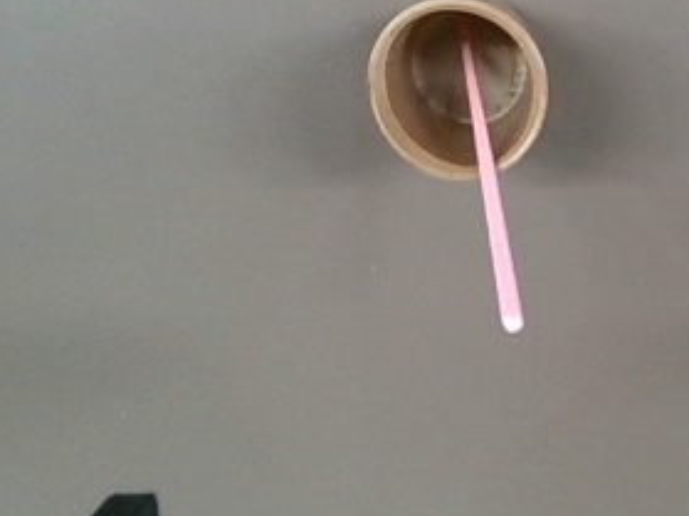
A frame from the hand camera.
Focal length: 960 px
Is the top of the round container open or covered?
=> Open
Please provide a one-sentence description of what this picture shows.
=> A tan-brown cup on a plain grey surface holds a slender pink stick that extends out over its rim, and a small dark object is partly visible at the bottom edge.
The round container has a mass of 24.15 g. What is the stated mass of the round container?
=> 24.15 g
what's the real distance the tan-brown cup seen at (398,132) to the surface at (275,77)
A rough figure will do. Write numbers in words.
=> Fifteen centimetres.
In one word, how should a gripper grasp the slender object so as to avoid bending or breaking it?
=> Gently
